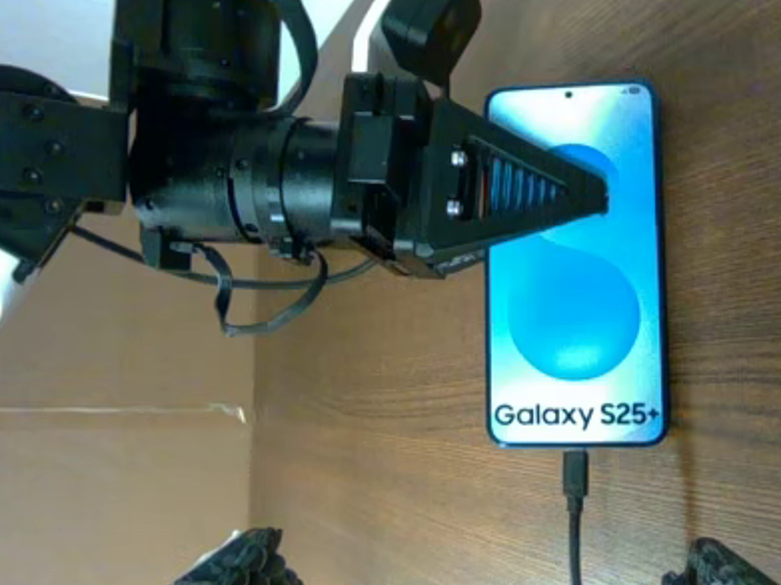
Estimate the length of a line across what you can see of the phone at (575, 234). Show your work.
True size ≈ 15.5 cm
Edges: (573, 87), (578, 446)
Apparent size = sqrt((578 - 573)^2 + (446 - 87)^2) = 359 px
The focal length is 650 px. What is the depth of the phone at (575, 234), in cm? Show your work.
Distance = focal length * true size / apparent size = 650 * 15.5 / 359 = 28.1 cm
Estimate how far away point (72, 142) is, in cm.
23.9
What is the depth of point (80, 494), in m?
0.782
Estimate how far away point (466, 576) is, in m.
0.403
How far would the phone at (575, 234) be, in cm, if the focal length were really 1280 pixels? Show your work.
Distance = focal length * true size / apparent size = 1280 * 15.5 / 359 = 55.3 cm
